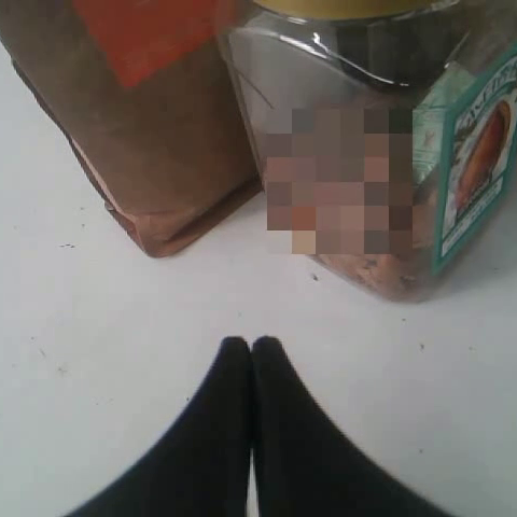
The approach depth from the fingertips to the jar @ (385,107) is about 6 cm.
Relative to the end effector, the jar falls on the right.
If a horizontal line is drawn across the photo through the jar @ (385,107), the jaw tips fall below it.
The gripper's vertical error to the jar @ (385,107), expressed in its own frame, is 5 cm up.
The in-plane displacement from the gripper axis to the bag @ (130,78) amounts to 5 cm to the left and 6 cm up.
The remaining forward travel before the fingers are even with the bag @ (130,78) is 12 cm.
